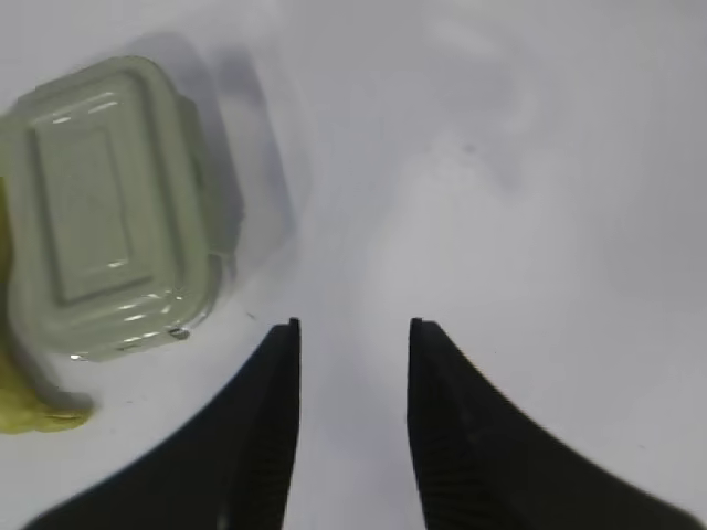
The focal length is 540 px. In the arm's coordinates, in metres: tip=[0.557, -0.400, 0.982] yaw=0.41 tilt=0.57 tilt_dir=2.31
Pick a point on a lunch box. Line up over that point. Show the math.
Lunch box: at (105, 211)
Spot straight below the gripper: (410, 327)
Offset right in the picture ≈ -0.142 m
Offset up in the picture ≈ 0.060 m
Picture right, in the arm's axes = (cos(yaw), sin(yaw)) = (cos(0.41), sin(0.41)) = (0.917, 0.399)
Picture up, in the arm's axes = (-sin(yaw), cos(yaw)) = (-0.399, 0.917)
Move = offset right × picture right + offset up × picture up = -0.142 × (0.917, 0.399) + 0.060 × (-0.399, 0.917) = (-0.154, -0.002) m
New position = tip + move = (0.557, -0.400) + (-0.154, -0.002) = (0.403, -0.402) m
Length of the move = √((-0.154)² + (-0.002)²) = 0.154 m
Lined up already (within 0.02 m)? 0.154 ≥ 0.02, so no
